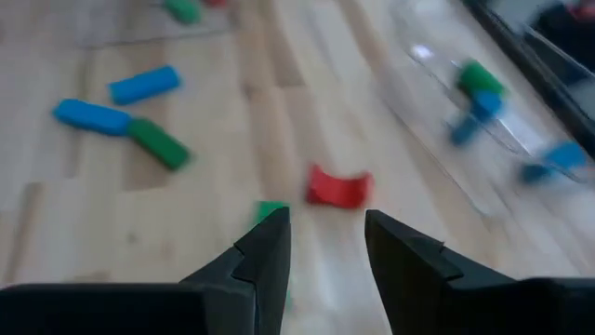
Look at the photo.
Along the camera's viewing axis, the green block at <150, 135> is 0.312 meters out.
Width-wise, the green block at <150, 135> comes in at 0.025 meters.
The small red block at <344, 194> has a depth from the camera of 0.302 meters.
